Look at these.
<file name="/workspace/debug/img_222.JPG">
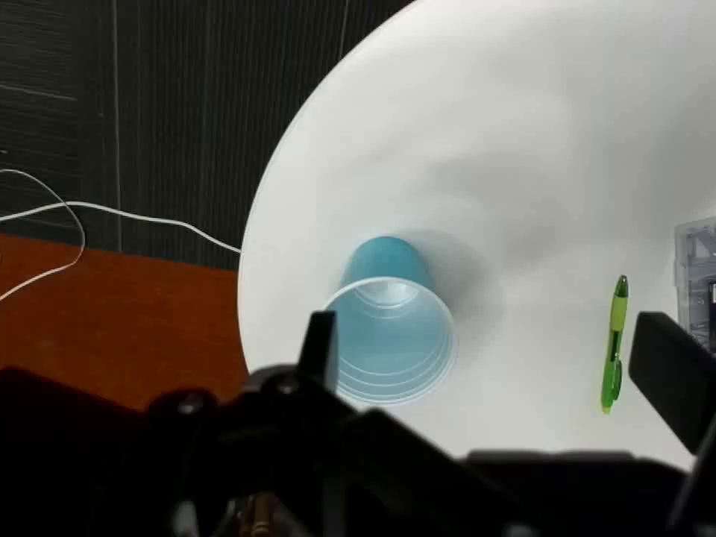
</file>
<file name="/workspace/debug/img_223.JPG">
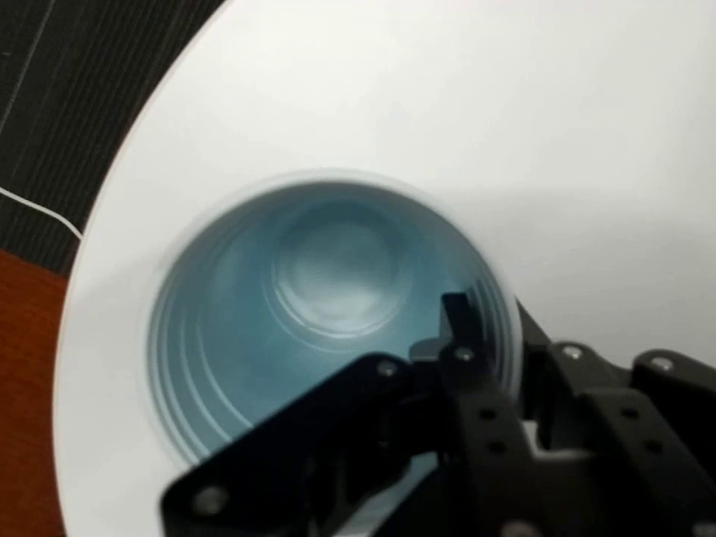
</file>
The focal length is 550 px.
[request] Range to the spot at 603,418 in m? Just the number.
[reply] 0.09
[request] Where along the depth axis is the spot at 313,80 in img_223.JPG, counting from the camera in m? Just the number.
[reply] 0.24
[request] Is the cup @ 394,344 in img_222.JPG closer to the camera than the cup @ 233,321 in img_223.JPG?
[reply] No.
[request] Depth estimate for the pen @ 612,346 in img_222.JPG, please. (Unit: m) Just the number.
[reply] 0.47
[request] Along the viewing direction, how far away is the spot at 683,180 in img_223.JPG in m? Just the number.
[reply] 0.25
